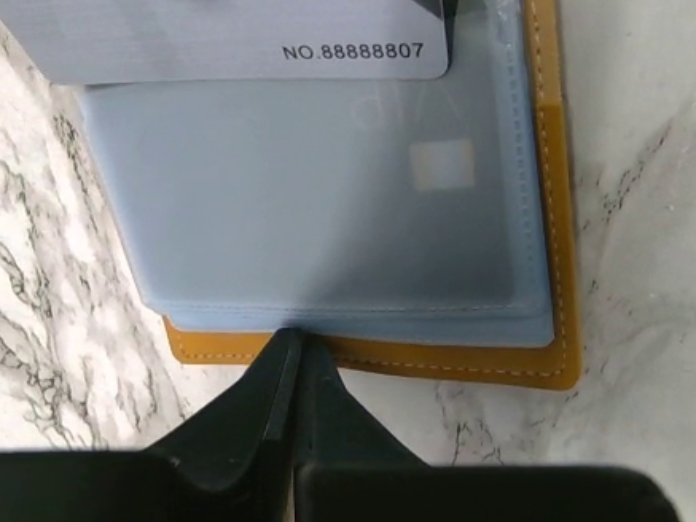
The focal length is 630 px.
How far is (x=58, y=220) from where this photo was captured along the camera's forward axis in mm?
169

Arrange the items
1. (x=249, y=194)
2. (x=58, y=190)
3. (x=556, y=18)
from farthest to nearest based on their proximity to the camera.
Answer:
(x=58, y=190)
(x=249, y=194)
(x=556, y=18)

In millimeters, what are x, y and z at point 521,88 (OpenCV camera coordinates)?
(28, -28, 103)

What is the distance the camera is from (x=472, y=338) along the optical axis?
127 mm

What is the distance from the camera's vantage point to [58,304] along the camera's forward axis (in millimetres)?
185

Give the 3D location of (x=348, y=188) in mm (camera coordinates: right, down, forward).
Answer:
(0, -14, 120)

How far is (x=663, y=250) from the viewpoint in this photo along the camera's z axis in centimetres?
11.4

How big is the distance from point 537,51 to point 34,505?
0.099 meters

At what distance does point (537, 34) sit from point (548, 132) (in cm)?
1.6

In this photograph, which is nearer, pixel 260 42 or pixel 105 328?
pixel 260 42

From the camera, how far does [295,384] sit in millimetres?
108

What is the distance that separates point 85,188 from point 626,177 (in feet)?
0.417

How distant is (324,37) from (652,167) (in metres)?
0.060

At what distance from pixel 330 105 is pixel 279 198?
0.023 metres

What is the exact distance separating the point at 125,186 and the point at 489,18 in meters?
0.084

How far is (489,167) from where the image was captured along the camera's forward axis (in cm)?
11.0

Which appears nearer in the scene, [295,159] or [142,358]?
[295,159]

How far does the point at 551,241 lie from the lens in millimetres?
117

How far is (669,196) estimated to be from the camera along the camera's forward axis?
110 mm

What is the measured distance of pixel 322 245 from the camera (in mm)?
128

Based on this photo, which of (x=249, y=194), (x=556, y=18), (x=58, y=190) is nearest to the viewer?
(x=556, y=18)

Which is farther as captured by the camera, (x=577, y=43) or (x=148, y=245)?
(x=148, y=245)

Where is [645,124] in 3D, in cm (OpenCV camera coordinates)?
(5.0, -2.3, 10.6)
